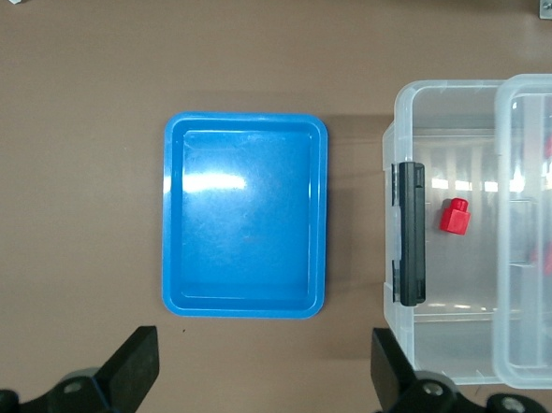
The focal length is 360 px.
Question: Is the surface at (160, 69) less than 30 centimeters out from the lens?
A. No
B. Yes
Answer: A

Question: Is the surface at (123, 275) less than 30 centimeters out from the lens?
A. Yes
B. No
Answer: B

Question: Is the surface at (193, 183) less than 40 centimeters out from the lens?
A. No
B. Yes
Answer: A

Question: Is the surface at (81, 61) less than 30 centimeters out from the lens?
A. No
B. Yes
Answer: A

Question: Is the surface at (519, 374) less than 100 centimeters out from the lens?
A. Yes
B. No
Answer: A

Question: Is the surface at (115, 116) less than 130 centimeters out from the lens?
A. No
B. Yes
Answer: B

